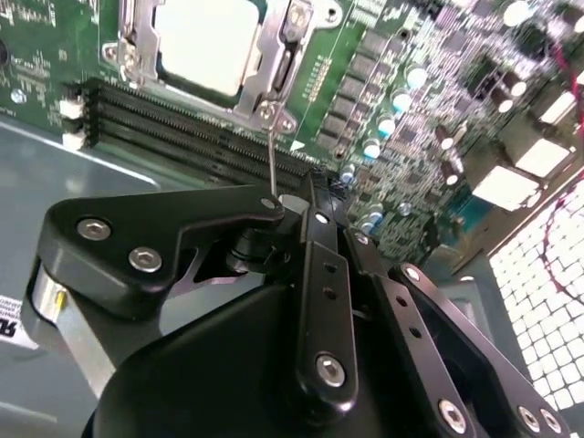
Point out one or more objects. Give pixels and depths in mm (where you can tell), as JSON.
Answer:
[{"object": "thin wire locking lever", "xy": [271, 154]}, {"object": "pale silver-grey cpu", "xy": [205, 42], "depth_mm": 161}, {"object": "silver cpu cover", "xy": [275, 74], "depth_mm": 168}]

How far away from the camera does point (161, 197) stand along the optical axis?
9.0 cm

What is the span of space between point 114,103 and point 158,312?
0.521ft

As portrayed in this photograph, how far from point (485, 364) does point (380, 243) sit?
14.8 centimetres

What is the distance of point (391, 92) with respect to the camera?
170 millimetres

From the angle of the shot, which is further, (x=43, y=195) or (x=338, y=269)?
(x=43, y=195)

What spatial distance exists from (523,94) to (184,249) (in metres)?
0.161

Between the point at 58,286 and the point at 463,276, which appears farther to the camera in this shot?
the point at 463,276

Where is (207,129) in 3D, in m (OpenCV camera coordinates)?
(-0.045, -0.048, 0.196)

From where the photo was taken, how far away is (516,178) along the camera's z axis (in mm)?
157

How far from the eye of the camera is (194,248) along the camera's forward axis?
0.094m

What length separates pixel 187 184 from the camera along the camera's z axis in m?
0.225

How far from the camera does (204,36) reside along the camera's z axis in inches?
6.26

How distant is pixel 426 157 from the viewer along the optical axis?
0.622 feet

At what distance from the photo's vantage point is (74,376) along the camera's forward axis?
135 mm

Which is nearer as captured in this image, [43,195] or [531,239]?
[531,239]

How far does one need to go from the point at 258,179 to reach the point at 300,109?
5.0 centimetres

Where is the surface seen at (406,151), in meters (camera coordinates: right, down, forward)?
(0.061, -0.034, 0.189)
